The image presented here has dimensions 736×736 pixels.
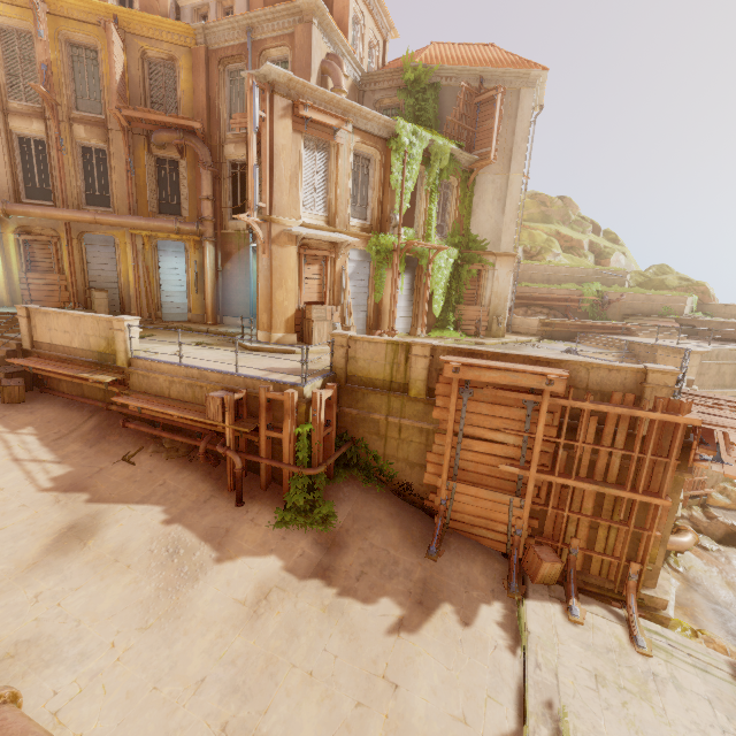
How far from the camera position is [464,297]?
20.4 m

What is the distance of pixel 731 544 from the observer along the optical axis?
14.5m

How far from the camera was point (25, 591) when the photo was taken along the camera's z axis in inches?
259

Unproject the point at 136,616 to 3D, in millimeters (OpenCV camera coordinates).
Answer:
(-4095, 4400, 6504)

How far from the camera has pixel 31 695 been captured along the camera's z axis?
521 cm

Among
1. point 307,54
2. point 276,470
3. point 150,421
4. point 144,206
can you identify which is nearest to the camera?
point 276,470

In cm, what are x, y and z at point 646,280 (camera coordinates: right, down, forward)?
(2259, -713, 2981)

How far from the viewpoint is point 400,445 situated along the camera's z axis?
33.8ft

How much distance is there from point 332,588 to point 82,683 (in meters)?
4.11

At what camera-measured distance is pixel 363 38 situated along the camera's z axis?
750 inches

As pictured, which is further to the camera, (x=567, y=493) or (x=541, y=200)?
(x=541, y=200)

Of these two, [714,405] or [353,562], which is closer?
[353,562]

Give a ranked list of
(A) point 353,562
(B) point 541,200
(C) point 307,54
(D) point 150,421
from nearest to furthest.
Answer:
(A) point 353,562 < (D) point 150,421 < (C) point 307,54 < (B) point 541,200

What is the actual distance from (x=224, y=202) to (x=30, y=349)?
1007 centimetres

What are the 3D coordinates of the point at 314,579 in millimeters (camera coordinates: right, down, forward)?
(-1115, 4402, 7676)

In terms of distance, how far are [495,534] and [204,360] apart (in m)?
9.55

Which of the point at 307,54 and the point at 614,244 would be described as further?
the point at 614,244

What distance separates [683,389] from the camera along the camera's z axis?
35.5 feet

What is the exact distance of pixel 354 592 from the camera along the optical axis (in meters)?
7.56

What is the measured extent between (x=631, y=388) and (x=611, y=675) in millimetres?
5566

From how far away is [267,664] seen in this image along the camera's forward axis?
6074 mm

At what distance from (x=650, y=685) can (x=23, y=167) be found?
2653 cm

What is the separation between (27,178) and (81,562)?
17.6 meters
